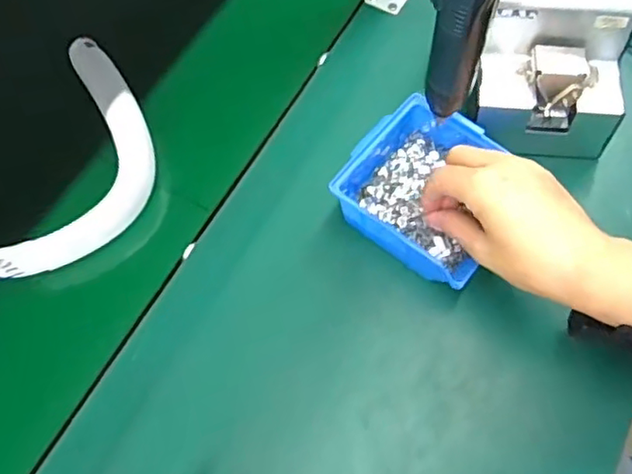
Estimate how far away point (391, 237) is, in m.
0.503
